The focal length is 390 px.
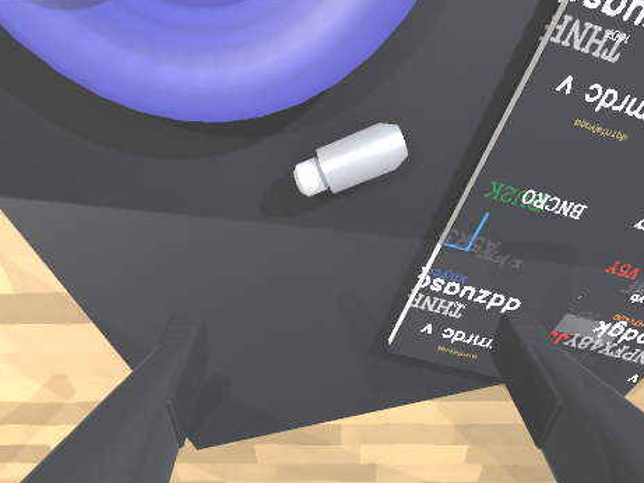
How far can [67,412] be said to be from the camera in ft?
0.932

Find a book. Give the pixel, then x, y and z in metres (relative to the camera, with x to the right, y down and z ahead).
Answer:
(565,198), at (0.117, -0.021, 0.191)

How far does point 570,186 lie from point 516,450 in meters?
0.221

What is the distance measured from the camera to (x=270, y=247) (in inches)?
8.48

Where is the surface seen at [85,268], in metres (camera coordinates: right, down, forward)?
(-0.137, 0.016, 0.222)

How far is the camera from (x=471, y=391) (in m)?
0.271

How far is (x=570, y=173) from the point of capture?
18.4 centimetres

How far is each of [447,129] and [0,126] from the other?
0.697ft

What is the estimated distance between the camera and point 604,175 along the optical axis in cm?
18.5

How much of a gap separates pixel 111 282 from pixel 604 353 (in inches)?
11.72

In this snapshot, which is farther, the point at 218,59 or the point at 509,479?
the point at 509,479

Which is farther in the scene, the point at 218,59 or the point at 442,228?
the point at 442,228

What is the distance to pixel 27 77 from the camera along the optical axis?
6.78 inches

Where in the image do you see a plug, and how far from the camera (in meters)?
[352,159], 0.169 meters

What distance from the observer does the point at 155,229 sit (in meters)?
0.210

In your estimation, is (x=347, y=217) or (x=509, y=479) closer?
(x=347, y=217)

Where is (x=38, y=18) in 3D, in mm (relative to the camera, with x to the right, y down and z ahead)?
(-109, -86, 147)

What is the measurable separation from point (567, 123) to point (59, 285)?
0.919 feet

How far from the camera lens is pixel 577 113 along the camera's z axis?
0.562ft
